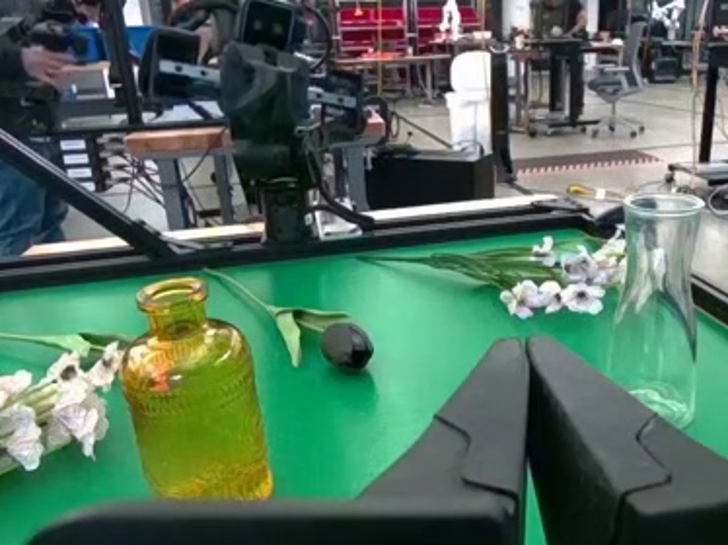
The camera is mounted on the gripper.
What distance is the yellow vase near (x=191, y=396) from the robot's fingertips?
Estimated at 25.9 centimeters.

